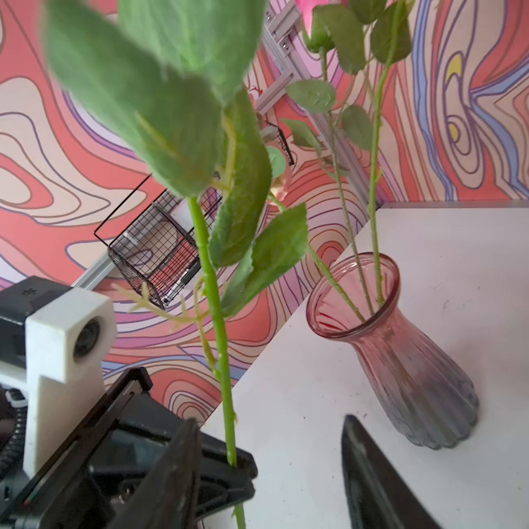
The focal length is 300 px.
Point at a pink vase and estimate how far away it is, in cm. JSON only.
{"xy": [421, 384], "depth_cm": 29.6}
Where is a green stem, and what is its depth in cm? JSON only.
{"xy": [213, 309], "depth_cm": 11.8}
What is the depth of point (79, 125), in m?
0.553
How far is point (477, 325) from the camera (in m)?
0.404
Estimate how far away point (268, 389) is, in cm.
59.5
